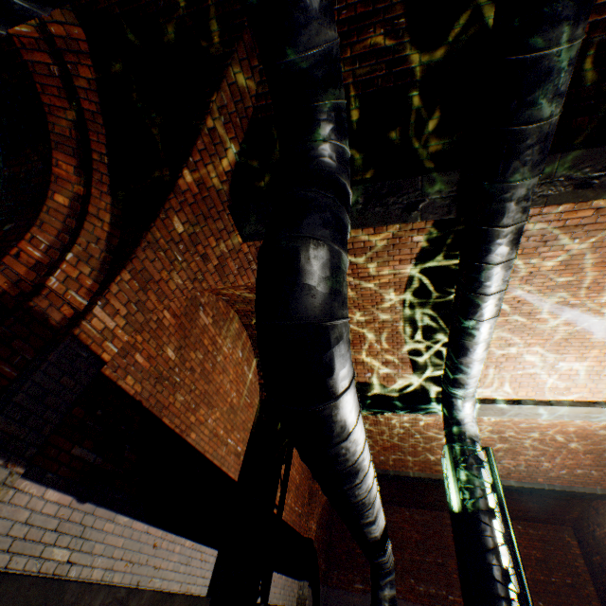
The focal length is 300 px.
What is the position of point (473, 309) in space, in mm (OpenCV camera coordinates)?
(2344, 84, 4156)

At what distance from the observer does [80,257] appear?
2949 millimetres

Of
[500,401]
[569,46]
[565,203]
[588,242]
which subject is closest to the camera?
[569,46]

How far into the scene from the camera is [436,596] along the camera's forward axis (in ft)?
37.1

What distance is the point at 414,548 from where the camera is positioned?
1237 cm

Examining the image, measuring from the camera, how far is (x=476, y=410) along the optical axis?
21.1 ft

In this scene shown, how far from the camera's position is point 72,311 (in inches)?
113

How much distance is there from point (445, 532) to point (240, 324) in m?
13.1

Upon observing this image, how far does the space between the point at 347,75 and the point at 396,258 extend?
7.66ft

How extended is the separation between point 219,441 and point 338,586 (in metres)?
11.6

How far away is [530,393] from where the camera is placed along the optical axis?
6.01 metres

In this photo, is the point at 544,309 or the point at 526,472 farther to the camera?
the point at 526,472

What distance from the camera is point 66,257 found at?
111 inches

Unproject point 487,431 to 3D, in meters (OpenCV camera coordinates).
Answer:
(4.86, 3.38, 7.99)

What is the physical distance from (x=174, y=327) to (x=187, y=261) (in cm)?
108

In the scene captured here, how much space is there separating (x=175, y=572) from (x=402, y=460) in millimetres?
7741

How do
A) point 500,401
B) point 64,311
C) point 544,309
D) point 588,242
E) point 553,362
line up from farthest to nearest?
point 500,401 → point 553,362 → point 544,309 → point 588,242 → point 64,311

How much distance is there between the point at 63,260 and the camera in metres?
2.81

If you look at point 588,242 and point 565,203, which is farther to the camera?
point 588,242

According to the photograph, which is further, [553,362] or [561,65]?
[553,362]

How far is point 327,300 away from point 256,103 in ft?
8.92

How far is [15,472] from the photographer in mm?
2293

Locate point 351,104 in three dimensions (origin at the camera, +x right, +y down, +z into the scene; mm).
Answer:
(505, -2055, 3139)
